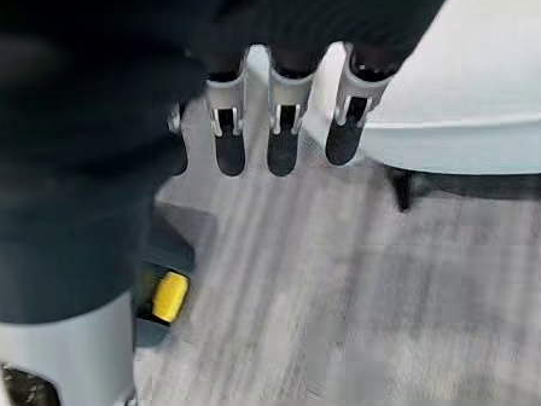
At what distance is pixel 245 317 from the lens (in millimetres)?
792

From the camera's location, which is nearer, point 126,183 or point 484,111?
point 126,183

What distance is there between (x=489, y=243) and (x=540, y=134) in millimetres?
285

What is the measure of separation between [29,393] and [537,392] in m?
0.653

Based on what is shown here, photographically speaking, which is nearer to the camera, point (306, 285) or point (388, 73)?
point (388, 73)

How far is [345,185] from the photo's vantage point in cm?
81.3

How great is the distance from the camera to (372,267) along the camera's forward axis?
0.710 meters

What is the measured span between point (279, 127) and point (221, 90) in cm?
3.4

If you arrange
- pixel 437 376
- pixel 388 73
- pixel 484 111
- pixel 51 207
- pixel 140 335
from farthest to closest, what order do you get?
pixel 140 335, pixel 437 376, pixel 484 111, pixel 388 73, pixel 51 207

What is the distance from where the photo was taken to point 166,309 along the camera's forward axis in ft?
2.837

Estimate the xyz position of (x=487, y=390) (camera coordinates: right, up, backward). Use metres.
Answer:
(0.300, -0.264, -0.554)

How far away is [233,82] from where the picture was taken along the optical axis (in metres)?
0.132

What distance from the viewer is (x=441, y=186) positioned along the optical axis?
28.18 inches

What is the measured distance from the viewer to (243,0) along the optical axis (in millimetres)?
53

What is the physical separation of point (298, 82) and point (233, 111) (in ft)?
0.113

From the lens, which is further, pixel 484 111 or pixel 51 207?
pixel 484 111

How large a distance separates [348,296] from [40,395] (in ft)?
2.265

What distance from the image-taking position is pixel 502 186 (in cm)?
66.9

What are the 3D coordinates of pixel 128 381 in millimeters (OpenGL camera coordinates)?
(-28, -36, -70)

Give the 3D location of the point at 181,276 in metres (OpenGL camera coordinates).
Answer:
(-0.215, -0.178, -0.893)

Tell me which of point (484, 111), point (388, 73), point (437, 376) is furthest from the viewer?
point (437, 376)

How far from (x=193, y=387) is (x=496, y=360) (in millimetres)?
554

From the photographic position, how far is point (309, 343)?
0.699 metres
